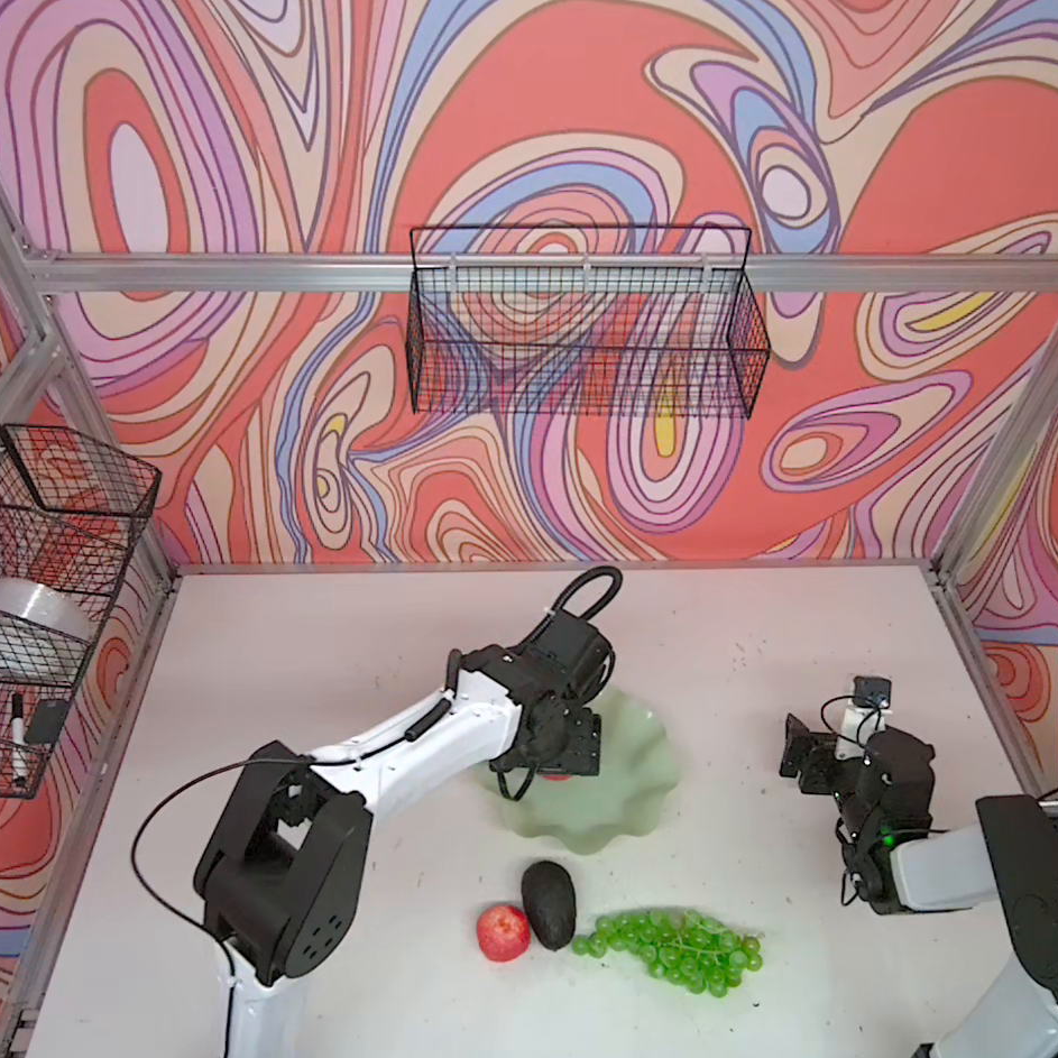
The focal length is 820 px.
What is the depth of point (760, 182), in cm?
88.2
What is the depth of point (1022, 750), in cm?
110.0
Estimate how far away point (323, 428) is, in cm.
110.2
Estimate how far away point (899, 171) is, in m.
0.87
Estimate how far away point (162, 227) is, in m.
0.90
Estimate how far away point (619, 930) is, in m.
0.86
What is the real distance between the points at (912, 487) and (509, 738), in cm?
84.1
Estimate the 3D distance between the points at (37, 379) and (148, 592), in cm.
40.5
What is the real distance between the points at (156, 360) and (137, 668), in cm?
42.5
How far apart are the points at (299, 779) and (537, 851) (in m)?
0.44
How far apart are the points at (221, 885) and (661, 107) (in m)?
0.83
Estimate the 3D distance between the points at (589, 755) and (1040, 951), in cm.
42.2
